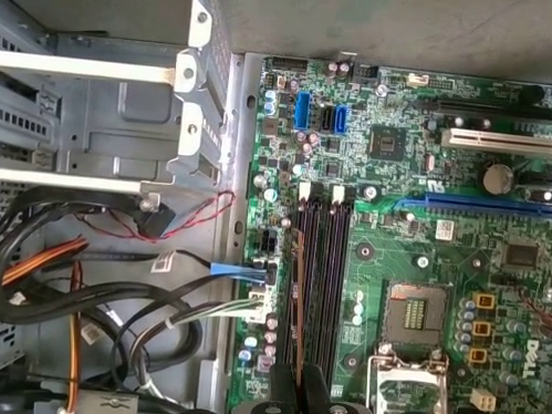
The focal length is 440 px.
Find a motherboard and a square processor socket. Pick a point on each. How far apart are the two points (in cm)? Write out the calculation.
Motherboard: at (433, 238), depth ~ 28.8 cm
Square processor socket: at (415, 308), depth ~ 29.1 cm
Gap in the image plane ~ 4.8 cm
Depth gap = 29.1 - 28.8 = 0.3 cm
Distance = sqrt(gap in the image plane**2 + depth gap**2) = sqrt(4.8**2 + 0.3**2) = 4.8 cm
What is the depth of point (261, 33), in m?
0.253
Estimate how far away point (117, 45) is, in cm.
29.1
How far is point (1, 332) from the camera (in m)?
0.279
